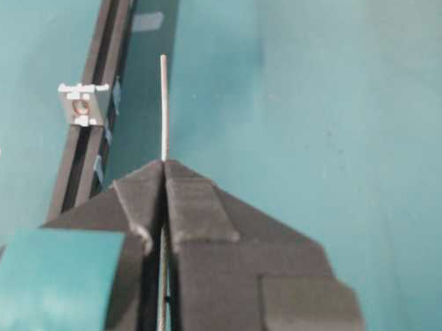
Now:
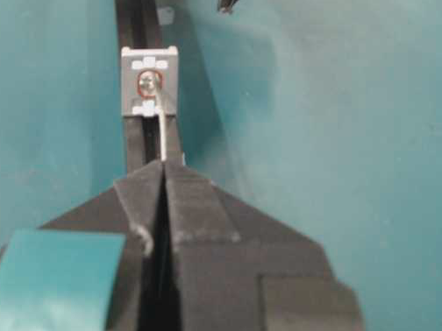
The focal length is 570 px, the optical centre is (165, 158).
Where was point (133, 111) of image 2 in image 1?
[75, 121]
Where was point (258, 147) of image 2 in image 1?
[187, 141]
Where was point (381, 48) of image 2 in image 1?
[325, 57]
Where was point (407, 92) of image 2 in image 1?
[327, 100]
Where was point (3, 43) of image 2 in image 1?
[29, 43]
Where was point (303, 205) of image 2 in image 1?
hidden
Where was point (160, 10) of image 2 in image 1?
[153, 14]
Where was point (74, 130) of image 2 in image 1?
[60, 120]
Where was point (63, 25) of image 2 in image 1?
[75, 28]
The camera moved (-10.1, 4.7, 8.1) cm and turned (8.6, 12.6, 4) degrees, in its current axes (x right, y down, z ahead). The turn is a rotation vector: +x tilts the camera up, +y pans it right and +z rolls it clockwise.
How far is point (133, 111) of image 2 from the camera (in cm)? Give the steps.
In image 1: (75, 121)
Lens distortion: small
Without the rotation = (75, 121) rotated by (-8.6, -12.6, -4) degrees = (-60, 219)
Disparity in x = -60 - 133 = -193 px
Pixels from centre = -60 - 165 = -225 px
Depth = (focal length · move right - pixels from centre · move ahead) / disparity = (570 · (-10.1) - (-225) · 8.1) / (-193) = (-5757 - (-1822.5)) / (-193) = -3934.5 / (-193) = 20.4 cm
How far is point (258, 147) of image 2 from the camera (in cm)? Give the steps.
In image 1: (187, 141)
Lens distortion: small
Without the rotation = (187, 141) rotated by (-8.6, -12.6, -4) degrees = (62, 231)
Disparity in x = 62 - 258 = -196 px
Pixels from centre = 62 - 165 = -103 px
Depth = (focal length · move right - pixels from centre · move ahead) / disparity = (570 · (-10.1) - (-103) · 8.1) / (-196) = (-5757 - (-834.3)) / (-196) = -4922.7 / (-196) = 25.1 cm
